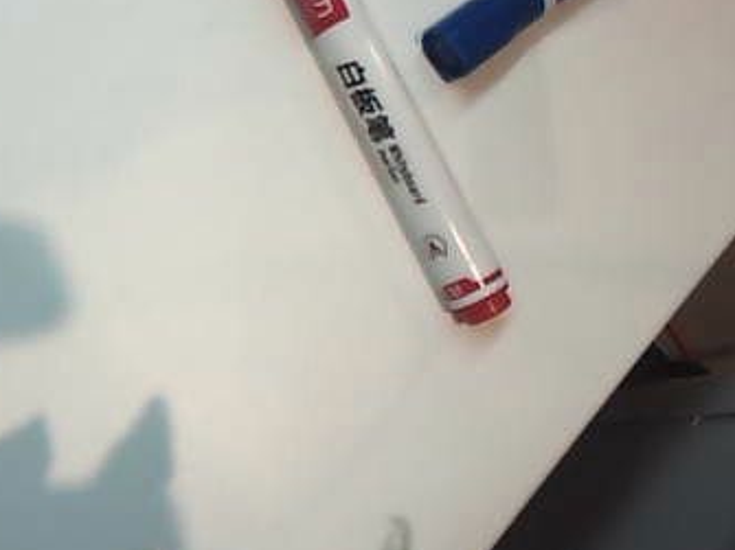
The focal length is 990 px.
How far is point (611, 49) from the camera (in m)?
0.275
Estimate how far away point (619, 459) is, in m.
0.675
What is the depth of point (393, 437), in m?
0.240
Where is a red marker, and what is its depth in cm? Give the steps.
Position in the image: (354, 51)
Edge pixels: (320, 70), (379, 41)
Apparent span = √((379 - 320)² + (70 - 41)²) = 66 px
True span ≈ 1.6 cm
Depth = focal length · true span / apparent span = 990 · 1.6 / 66 = 24.0 cm
